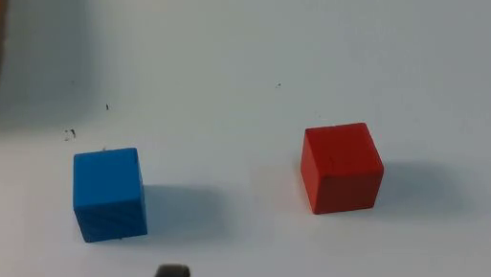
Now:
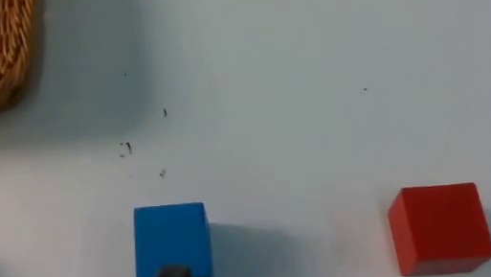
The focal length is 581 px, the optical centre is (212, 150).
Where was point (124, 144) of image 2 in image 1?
[69, 131]
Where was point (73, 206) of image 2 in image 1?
[19, 178]
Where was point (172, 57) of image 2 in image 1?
[114, 67]
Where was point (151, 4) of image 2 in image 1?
[97, 32]
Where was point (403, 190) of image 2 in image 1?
[307, 130]
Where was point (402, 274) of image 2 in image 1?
[314, 212]
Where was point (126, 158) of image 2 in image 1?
[70, 141]
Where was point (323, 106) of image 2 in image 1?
[243, 97]
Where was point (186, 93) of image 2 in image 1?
[126, 92]
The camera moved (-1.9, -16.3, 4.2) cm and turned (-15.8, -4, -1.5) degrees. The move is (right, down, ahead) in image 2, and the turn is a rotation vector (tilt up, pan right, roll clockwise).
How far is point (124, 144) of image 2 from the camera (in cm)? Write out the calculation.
Same point in image 1: (69, 131)
Lens distortion: small
Corrected for the turn = (69, 131) rotated by (15.8, 4, 1.5) degrees = (108, -37)
Parallax in y = -37 - 144 = -181 px
Pixels from centre = -37 - 150 = -187 px
Depth = (focal length × move down - pixels from centre × move ahead) / parallax = (581 × (-16.3) - (-187) × 4.2) / (-181) = (-9470.3 - (-785.4)) / (-181) = -8684.9 / (-181) = 48.0 cm
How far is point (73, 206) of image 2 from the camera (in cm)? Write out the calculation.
Same point in image 1: (19, 178)
Lens distortion: small
Corrected for the turn = (19, 178) rotated by (15.8, 4, 1.5) degrees = (60, 12)
Parallax in y = 12 - 206 = -194 px
Pixels from centre = 12 - 150 = -138 px
Depth = (focal length × move down - pixels from centre × move ahead) / parallax = (581 × (-16.3) - (-138) × 4.2) / (-194) = (-9470.3 - (-579.6)) / (-194) = -8890.7 / (-194) = 45.8 cm
